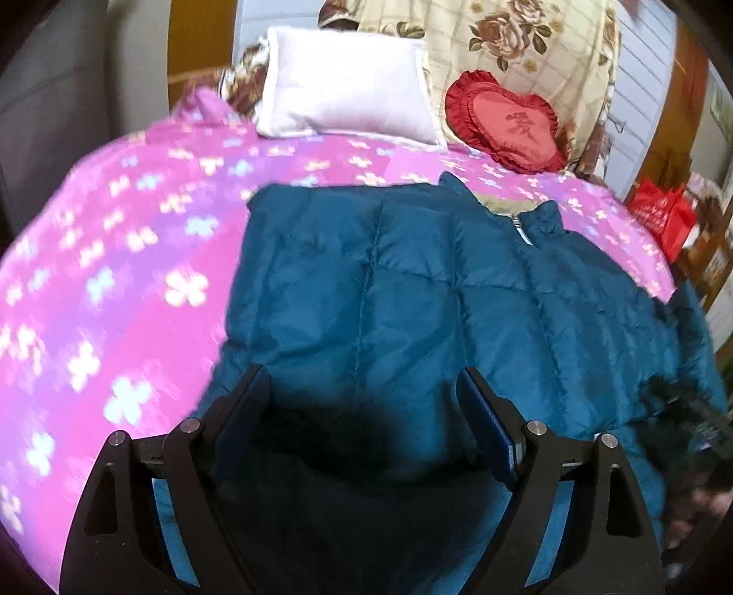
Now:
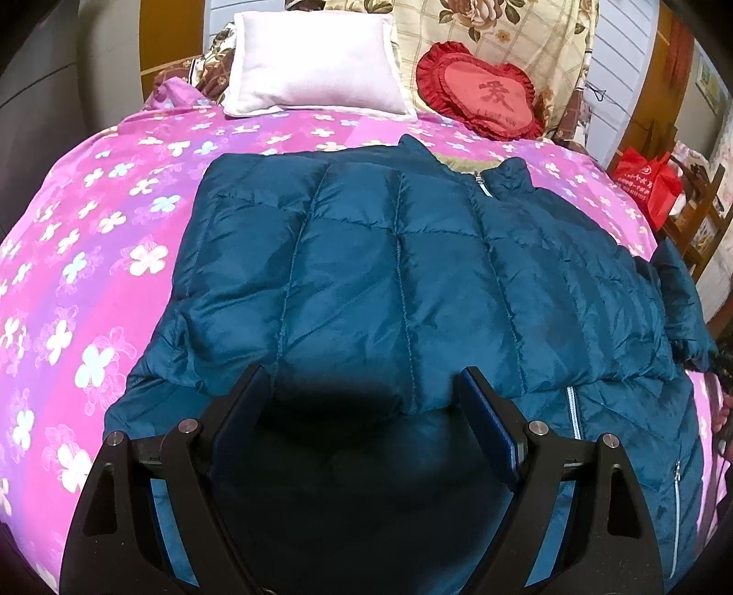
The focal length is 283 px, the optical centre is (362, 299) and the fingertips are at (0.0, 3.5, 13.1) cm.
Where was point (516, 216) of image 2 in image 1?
[558, 268]
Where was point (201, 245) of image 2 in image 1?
[261, 290]
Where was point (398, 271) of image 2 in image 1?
[459, 327]
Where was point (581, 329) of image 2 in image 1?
[612, 380]
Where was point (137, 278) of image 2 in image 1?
[175, 308]
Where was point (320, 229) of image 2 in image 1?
[385, 280]
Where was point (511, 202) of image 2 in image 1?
[548, 249]
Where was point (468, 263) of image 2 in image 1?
[521, 320]
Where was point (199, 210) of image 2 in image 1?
[254, 248]
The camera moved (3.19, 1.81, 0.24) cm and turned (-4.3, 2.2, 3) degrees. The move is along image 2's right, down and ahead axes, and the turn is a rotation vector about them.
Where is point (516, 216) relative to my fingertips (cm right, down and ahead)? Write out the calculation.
Same point in image 1: (558, 268)
Lens distortion: too large to triangulate
Estimated depth ≈ 20.5 cm
Right of the camera ≈ 13.0 cm
Down from the camera ≈ -7.0 cm
Offset = (right, down, depth) - fingertips = (13.0, -7.0, 20.5) - (0.0, 3.5, 13.1) = (13.0, -10.5, 7.4) cm
Would closing now pinch that exact spot? no
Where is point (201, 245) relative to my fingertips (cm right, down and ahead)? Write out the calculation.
Same point in image 1: (261, 290)
Lens distortion: too large to triangulate
Estimated depth ≈ 14.3 cm
Right of the camera ≈ -9.4 cm
Down from the camera ≈ -3.2 cm
Offset = (right, down, depth) - fingertips = (-9.4, -3.2, 14.3) - (0.0, 3.5, 13.1) = (-9.4, -6.7, 1.2) cm
Would closing now pinch that exact spot? no
